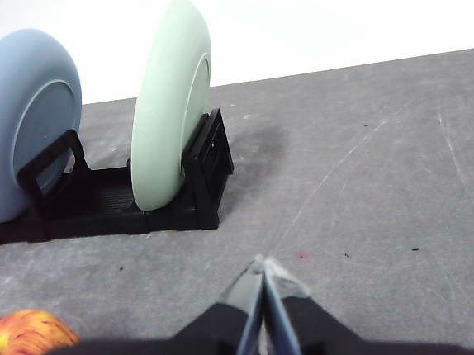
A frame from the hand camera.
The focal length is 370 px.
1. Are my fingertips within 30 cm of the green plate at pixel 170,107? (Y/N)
Y
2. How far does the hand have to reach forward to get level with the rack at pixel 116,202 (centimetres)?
27.9 cm
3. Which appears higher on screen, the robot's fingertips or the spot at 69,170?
the spot at 69,170
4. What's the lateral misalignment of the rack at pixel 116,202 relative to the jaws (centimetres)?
left: 16.7 cm
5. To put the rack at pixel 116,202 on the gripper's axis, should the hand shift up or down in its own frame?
down
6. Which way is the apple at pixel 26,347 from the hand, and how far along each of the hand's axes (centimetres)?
left: 12.4 cm / down: 7.1 cm / forward: 3.8 cm
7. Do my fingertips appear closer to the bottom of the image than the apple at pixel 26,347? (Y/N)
N
